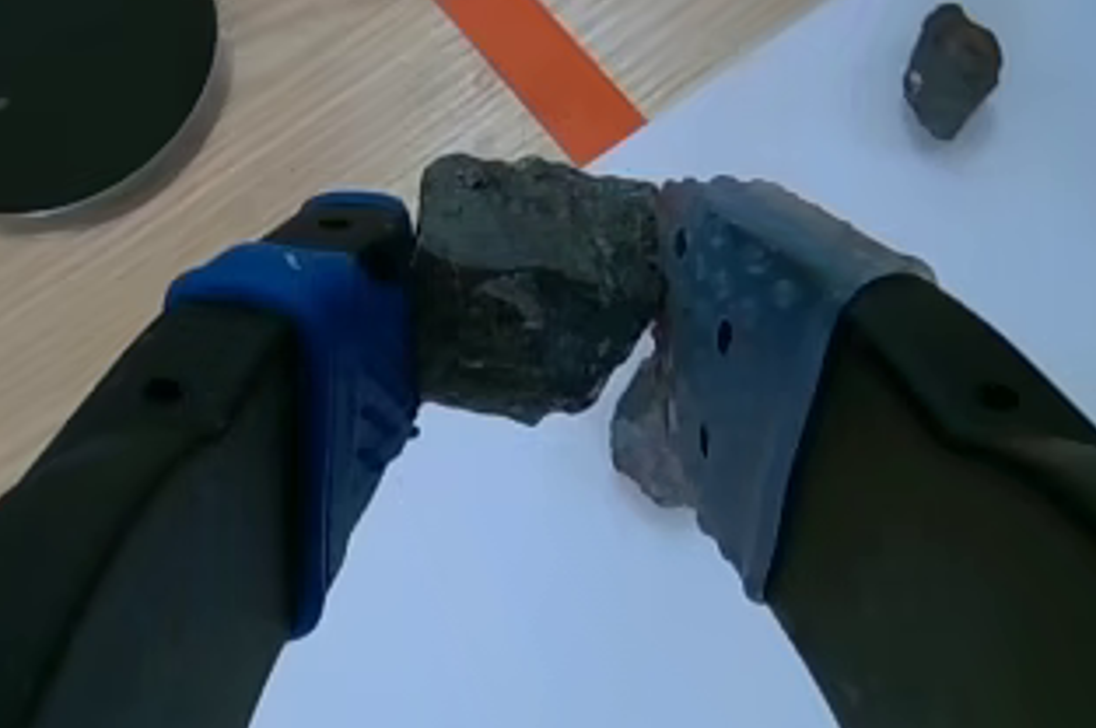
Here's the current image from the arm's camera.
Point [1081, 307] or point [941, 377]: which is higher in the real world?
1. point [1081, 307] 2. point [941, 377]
2
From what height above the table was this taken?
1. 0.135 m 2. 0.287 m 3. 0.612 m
2
